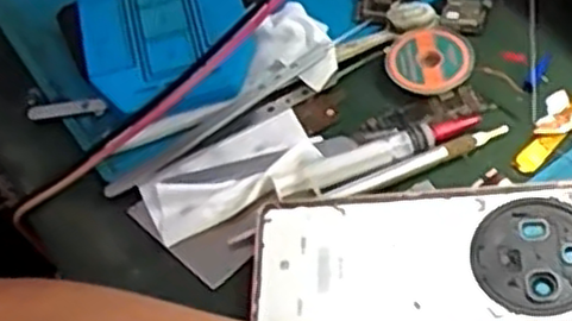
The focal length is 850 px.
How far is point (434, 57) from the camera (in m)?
0.445
